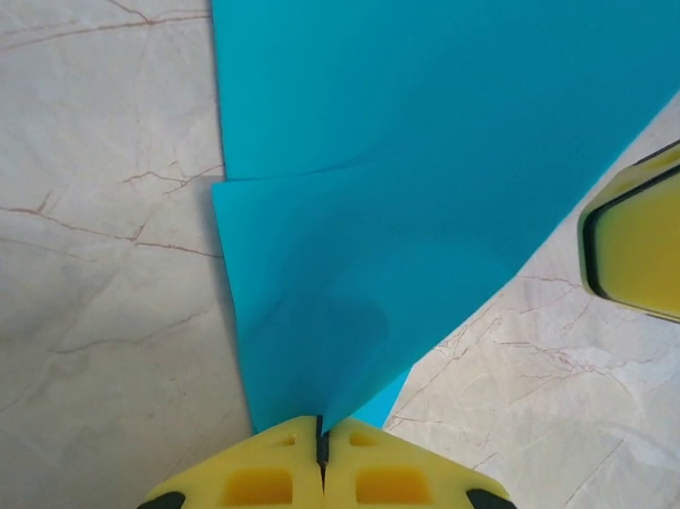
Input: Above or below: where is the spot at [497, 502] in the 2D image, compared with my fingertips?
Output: below
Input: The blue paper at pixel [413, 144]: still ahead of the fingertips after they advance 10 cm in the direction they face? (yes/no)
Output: no
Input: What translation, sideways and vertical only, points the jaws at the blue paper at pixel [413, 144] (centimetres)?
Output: 2.3 cm right and 5.3 cm up
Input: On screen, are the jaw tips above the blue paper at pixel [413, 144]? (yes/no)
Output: no
